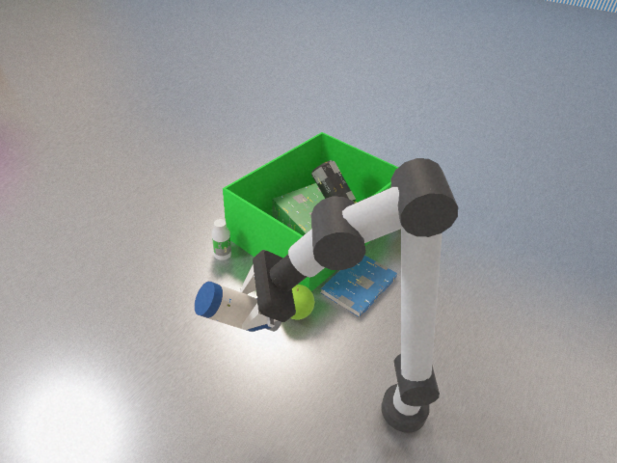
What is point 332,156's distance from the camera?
1451 millimetres

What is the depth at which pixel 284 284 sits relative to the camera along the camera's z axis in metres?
0.671

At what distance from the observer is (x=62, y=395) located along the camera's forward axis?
933mm

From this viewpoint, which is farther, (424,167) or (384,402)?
(384,402)

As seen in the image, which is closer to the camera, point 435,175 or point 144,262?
point 435,175

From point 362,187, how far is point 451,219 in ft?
2.830

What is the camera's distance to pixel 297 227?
4.183 ft

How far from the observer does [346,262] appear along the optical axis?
62.6 cm

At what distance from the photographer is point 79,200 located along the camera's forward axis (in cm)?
140.1

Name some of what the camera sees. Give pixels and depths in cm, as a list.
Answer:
- jar [332, 181]: 125.1 cm
- bottle [227, 306]: 69.2 cm
- book [359, 285]: 118.1 cm

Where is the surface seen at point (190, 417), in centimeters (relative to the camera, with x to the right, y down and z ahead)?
(-23.1, 36.4, 91.9)

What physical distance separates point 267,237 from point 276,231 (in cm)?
5.0

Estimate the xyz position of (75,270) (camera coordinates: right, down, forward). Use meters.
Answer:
(-0.597, 0.100, 1.188)

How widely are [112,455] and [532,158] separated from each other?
61.84 inches

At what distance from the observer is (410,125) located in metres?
1.839

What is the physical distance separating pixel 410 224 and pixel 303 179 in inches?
35.96

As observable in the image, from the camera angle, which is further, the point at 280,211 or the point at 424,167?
the point at 280,211

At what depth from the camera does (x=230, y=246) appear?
1.245 metres
